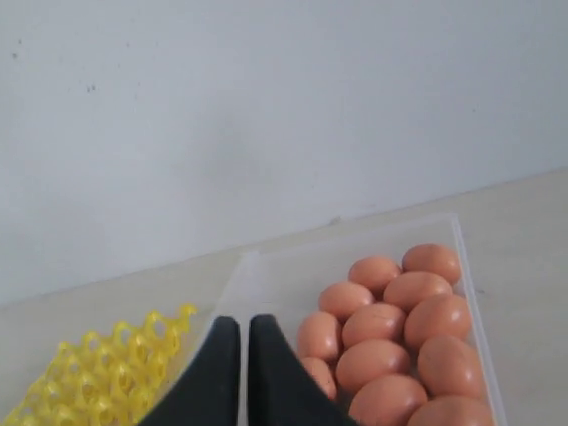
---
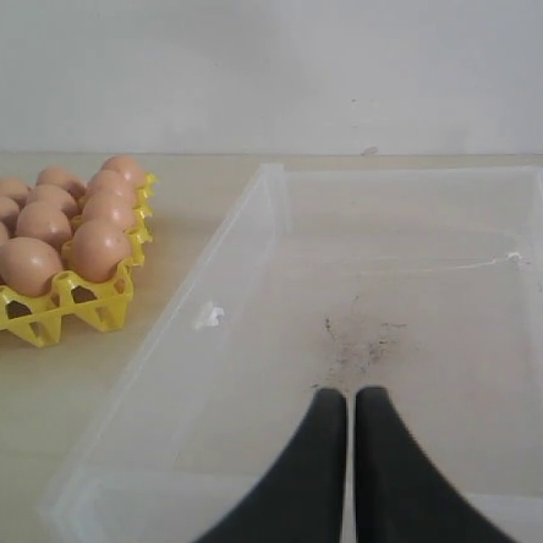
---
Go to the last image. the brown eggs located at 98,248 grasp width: 4.6 cm
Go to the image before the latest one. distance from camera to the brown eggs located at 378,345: 39.6 cm
